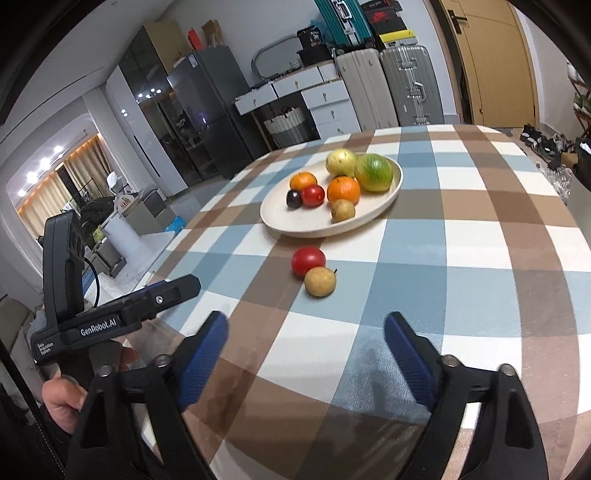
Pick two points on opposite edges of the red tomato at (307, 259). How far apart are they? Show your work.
Real size ≈ 3.2 cm
Opposite edges: (291, 267), (322, 252)
Apparent size = sqrt((322 - 291)^2 + (267 - 252)^2) = 34 px
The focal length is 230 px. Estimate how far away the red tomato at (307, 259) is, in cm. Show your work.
Depth = focal length * real size / apparent size = 230 * 3.2 / 34 = 21.6 cm
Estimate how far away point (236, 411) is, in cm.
14.4
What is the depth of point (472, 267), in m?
0.16
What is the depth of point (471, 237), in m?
0.18
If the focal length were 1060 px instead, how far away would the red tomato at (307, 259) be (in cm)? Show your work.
Depth = focal length * real size / apparent size = 1060 * 3.2 / 34 = 99.8 cm
